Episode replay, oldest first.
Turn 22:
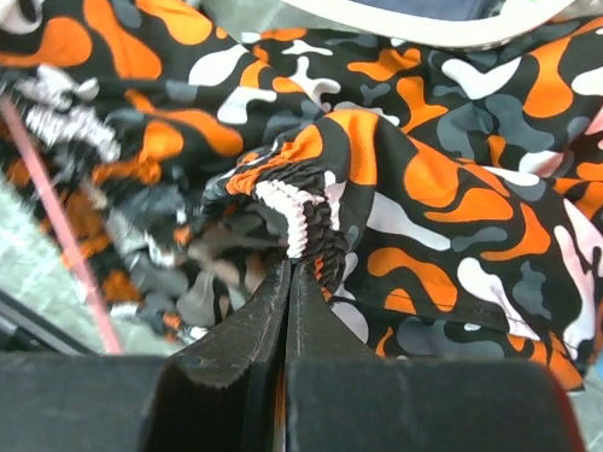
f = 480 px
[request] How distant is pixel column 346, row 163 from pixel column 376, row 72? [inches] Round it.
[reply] approx. 6in
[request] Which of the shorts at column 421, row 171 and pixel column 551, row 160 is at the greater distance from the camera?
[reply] pixel column 551, row 160
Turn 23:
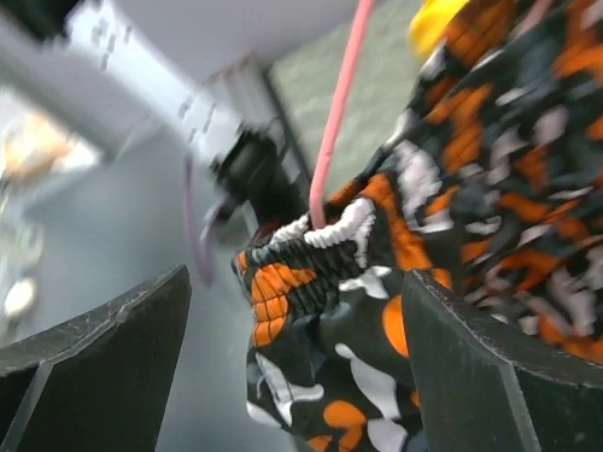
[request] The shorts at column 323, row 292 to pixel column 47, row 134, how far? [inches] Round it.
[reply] approx. 34in
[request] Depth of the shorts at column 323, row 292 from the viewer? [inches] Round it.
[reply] approx. 6in
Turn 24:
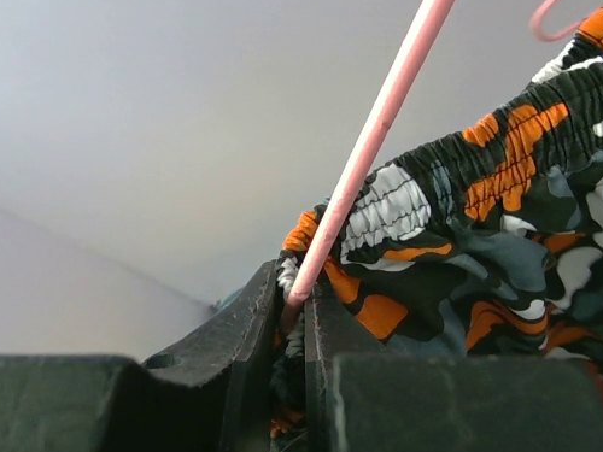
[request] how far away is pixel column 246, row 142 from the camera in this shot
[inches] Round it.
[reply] approx. 26in
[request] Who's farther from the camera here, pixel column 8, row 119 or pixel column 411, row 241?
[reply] pixel column 8, row 119
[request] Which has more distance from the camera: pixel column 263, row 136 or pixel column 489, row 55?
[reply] pixel column 263, row 136
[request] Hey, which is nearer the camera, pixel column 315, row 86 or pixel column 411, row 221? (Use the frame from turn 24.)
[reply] pixel column 411, row 221
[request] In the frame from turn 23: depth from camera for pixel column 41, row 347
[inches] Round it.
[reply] approx. 3in
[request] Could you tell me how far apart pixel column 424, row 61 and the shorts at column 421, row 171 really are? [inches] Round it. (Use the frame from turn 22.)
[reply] approx. 6in
